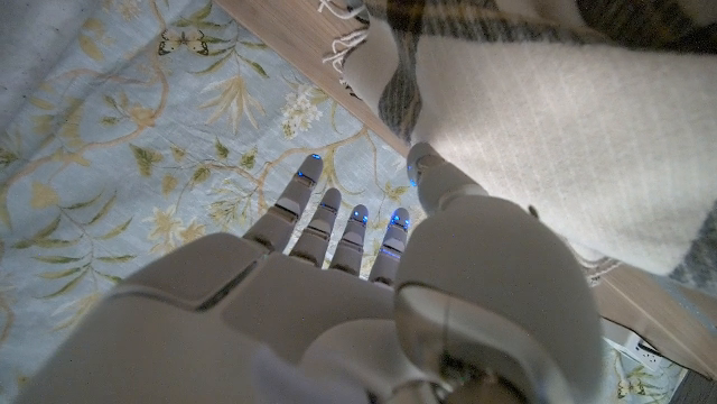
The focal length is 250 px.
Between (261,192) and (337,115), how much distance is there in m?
0.207

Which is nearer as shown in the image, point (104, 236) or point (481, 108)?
point (481, 108)

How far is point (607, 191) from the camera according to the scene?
4.04 inches

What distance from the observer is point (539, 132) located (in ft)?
0.347

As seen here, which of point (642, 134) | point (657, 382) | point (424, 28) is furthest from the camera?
point (657, 382)

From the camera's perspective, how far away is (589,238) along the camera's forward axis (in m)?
0.118

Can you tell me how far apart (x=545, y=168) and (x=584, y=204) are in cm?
2.2

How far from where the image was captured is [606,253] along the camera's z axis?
0.118 metres

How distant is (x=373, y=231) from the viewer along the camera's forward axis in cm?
53.3

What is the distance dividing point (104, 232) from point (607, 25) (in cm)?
66.6

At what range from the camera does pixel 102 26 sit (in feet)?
1.386

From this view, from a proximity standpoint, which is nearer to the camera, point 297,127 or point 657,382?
point 297,127

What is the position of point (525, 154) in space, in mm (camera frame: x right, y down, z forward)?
(74, -23, 113)

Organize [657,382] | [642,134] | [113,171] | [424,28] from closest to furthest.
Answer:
[642,134] → [424,28] → [113,171] → [657,382]

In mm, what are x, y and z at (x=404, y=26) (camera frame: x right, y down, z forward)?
(22, -90, 132)

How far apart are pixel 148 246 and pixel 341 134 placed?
1.321 feet

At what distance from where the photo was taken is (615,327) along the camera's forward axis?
0.647 meters

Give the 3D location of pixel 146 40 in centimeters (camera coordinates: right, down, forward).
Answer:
(-38.0, -27.4, 43.6)

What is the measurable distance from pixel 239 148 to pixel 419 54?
1.423ft

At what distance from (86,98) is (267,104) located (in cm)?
29.0

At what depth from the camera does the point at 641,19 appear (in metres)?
0.125

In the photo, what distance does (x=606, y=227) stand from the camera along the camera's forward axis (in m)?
0.110

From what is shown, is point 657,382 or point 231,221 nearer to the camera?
point 231,221
